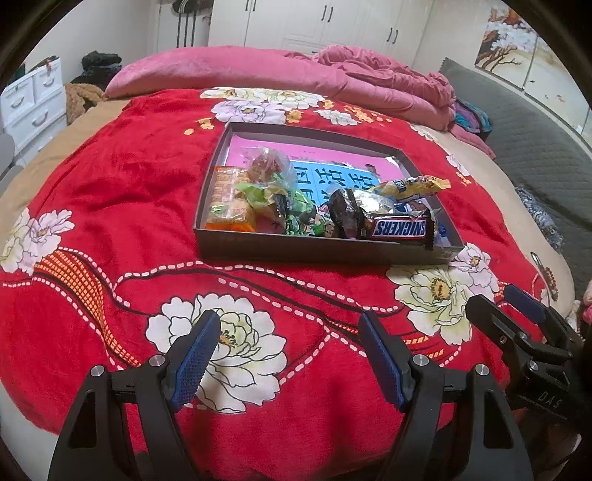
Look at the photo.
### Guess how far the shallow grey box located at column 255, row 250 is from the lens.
7.5 in

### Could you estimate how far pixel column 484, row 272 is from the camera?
9.0 in

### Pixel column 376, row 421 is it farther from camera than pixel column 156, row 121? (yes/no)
no

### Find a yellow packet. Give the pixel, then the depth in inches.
column 411, row 185, 9.5 in

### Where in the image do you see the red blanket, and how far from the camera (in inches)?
column 111, row 207, 8.2 in

